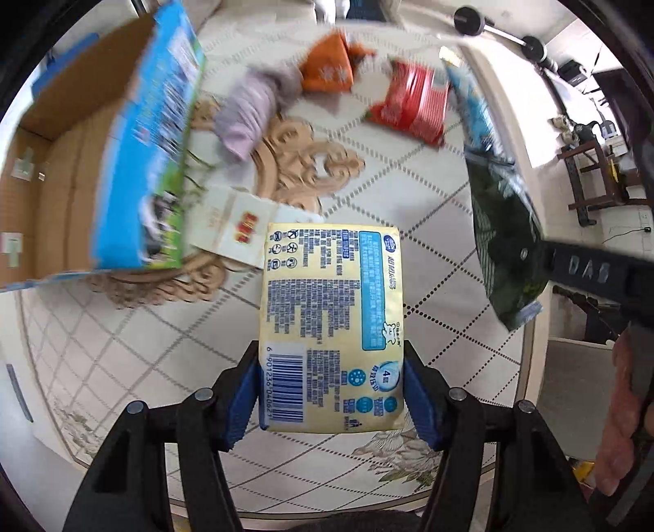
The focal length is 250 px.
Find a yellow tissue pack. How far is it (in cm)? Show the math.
Position in the image: (332, 323)
Edges: (259, 328), (403, 327)
Size in the image = sqrt((403 - 259)**2 + (328 - 327)**2) = 144 px
Actual size ~ 6.0 cm
Depth = focal length * actual size / size in the image = 250 * 6.0 / 144 = 10.4 cm
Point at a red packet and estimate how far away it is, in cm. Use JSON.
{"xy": [413, 102], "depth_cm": 18.7}
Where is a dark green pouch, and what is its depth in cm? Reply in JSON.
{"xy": [505, 242], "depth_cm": 14.3}
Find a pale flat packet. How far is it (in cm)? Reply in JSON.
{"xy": [237, 229], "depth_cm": 20.7}
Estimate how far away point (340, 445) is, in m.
0.225
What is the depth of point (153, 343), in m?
0.205
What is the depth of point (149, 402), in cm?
20.6
